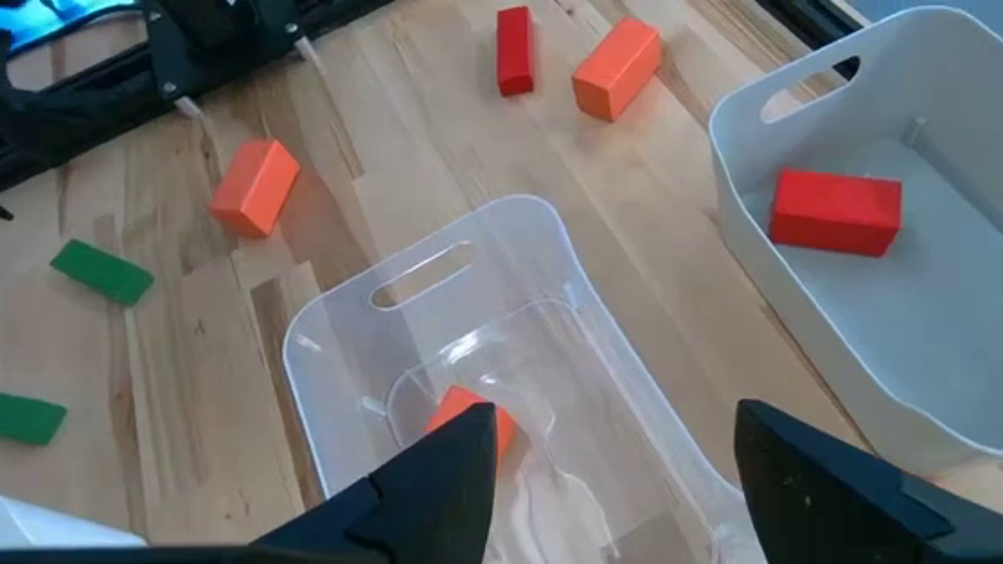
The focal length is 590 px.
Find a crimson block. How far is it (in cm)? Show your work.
Position in the image: (838, 205)
Endpoints: (772, 206), (900, 220)
Apparent span = √((900 − 772)² + (220 − 206)²) = 129 px
True span ≈ 6.2 cm
Depth = focal length × true span / apparent span = 590 × 6.2 / 129 = 28.4 cm
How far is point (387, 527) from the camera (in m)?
0.062
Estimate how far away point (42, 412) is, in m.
0.357
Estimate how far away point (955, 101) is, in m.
0.297
